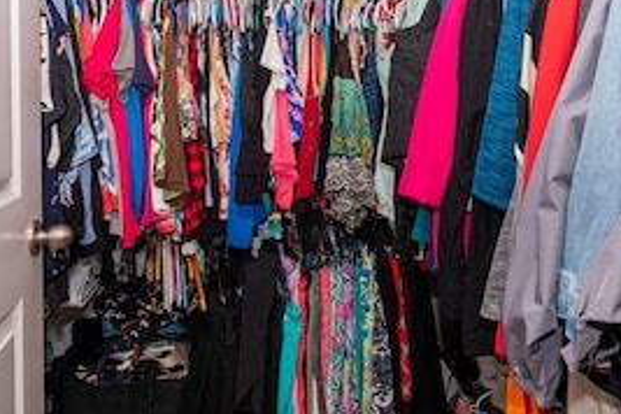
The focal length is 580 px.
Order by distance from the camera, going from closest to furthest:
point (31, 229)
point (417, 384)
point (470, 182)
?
point (31, 229) → point (470, 182) → point (417, 384)

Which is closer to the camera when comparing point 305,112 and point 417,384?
point 305,112

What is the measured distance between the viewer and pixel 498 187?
1.04 meters

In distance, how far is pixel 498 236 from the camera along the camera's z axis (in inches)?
41.7

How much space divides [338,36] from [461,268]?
0.83 m

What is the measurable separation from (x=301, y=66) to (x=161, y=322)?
40.1 inches

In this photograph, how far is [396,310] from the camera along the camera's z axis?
1877mm

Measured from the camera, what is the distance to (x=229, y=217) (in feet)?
5.40

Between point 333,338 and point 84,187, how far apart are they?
855mm

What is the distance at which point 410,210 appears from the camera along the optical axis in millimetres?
1463

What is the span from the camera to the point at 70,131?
4.93ft

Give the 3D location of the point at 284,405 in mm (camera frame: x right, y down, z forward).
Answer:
(-81, 575, 1802)

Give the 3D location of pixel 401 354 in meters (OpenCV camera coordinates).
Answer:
(0.28, 0.45, 1.91)

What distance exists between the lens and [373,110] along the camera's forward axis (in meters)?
1.66

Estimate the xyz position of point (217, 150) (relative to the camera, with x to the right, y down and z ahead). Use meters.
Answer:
(-0.26, -0.17, 1.62)

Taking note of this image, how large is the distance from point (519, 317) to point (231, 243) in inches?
36.9

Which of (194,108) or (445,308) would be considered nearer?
(445,308)

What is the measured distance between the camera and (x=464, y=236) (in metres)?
1.20

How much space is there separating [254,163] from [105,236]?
0.46 meters

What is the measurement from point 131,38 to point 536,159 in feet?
3.72

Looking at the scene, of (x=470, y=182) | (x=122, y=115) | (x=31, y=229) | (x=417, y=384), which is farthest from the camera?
(x=417, y=384)

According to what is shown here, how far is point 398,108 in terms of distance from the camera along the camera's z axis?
1411mm
